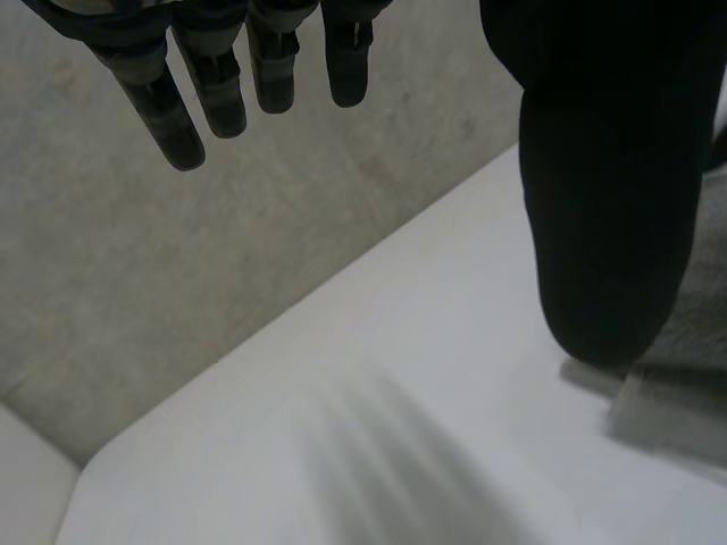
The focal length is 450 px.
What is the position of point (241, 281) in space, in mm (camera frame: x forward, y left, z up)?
(657, 182, -7)

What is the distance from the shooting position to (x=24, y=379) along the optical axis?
580 mm

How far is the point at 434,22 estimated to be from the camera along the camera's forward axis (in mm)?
684

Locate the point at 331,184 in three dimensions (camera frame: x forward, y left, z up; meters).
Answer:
(0.677, 0.051, 0.139)

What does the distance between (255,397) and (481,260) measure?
0.31m

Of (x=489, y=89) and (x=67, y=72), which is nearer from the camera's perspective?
(x=67, y=72)

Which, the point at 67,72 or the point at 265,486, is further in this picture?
the point at 67,72

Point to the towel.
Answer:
(683, 376)

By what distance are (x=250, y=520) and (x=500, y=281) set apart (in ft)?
1.07

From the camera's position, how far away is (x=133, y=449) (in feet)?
1.88

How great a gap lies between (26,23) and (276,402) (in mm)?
516

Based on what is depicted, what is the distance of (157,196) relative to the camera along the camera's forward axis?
59.4cm

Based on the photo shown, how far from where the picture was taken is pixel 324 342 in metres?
0.56

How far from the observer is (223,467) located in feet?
1.43

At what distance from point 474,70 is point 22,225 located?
0.69 meters

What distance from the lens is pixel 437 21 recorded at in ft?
2.25

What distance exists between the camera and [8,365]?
22.46 inches

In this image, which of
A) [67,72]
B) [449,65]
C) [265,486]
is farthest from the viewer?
[449,65]
